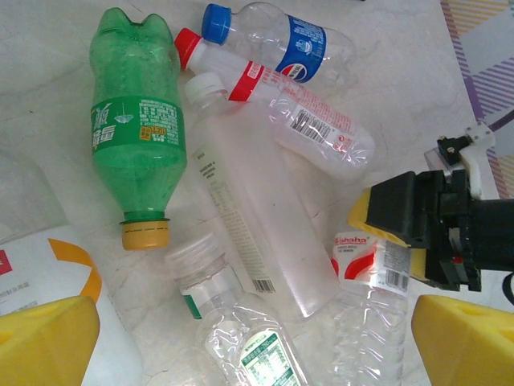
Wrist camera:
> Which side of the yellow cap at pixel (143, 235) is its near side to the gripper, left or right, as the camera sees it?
right
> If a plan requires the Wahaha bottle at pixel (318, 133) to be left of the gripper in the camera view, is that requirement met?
no
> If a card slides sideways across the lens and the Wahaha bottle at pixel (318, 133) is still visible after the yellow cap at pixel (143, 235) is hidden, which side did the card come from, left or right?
left
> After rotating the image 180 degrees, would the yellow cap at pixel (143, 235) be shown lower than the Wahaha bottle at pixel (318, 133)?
no
